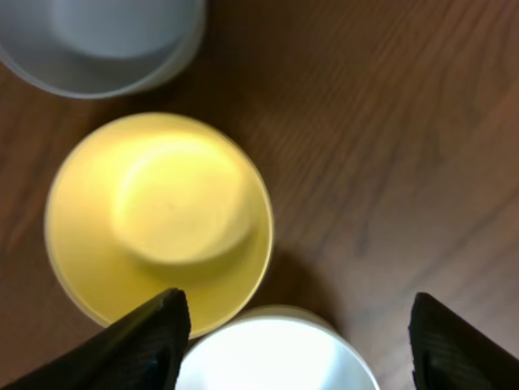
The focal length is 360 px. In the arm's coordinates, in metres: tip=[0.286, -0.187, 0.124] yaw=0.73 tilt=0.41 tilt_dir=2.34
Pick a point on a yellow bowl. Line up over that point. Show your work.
Yellow bowl: pixel (158, 218)
Going straight down, the gripper lands at: (298, 238)
Offset right in the image ≈ -0.090 m
Offset up in the image ≈ 0.012 m
Image right, in the arm's axes = (cos(yaw), sin(yaw)) = (cos(0.73), sin(0.73)) = (0.745, 0.667)
Image up, in the arm's axes = (-sin(yaw), cos(yaw)) = (-0.667, 0.745)
Move = offset right × image right + offset up × image up = -0.090 × (0.745, 0.667) + 0.012 × (-0.667, 0.745) = (-0.075, -0.051) m
Target = tip + move = (0.286, -0.187) + (-0.075, -0.051) = (0.211, -0.238) m
Distance to move = √((-0.075)² + (-0.051)²) = 0.091 m
Lined up before the move (within 0.02 m)? 0.091 ≥ 0.02, so no
